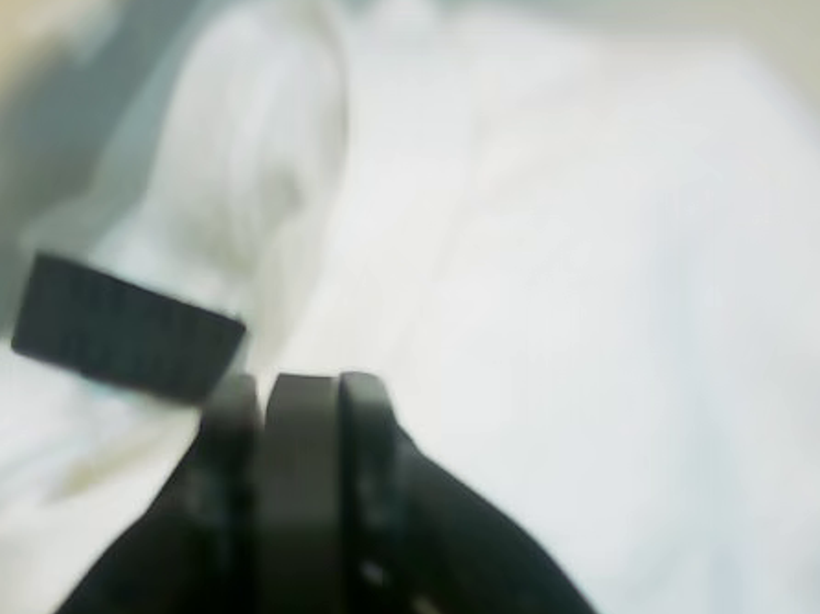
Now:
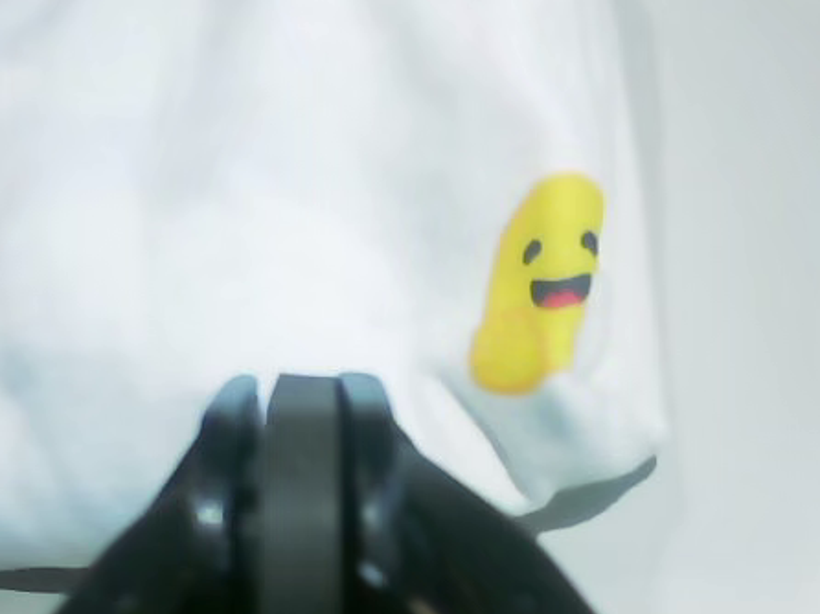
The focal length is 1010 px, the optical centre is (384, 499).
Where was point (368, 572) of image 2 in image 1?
on the gripper
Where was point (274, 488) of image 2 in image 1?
on the gripper
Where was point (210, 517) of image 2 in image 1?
on the gripper
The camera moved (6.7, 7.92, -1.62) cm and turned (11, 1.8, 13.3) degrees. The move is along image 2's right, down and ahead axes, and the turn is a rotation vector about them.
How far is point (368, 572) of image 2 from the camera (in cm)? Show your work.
In image 1: it moves with the camera, so can't triangulate
Depth by eye: about 9.3 cm
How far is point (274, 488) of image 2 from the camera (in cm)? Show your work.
In image 1: it moves with the camera, so can't triangulate
Depth by eye: about 9.4 cm
